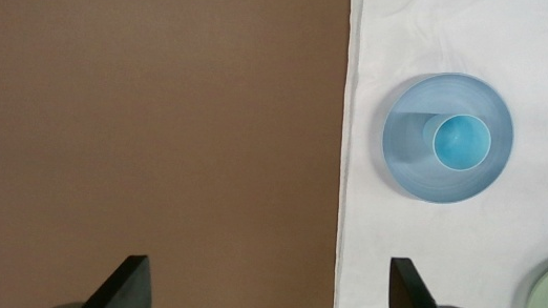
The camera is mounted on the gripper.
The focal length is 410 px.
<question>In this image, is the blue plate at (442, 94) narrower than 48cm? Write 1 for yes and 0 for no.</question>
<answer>1</answer>
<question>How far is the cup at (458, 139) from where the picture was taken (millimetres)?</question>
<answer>It's 583mm away.</answer>
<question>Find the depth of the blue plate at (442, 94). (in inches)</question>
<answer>It's 24.0in away.</answer>
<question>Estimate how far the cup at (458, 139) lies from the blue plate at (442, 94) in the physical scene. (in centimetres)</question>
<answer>It's about 7.3cm.</answer>
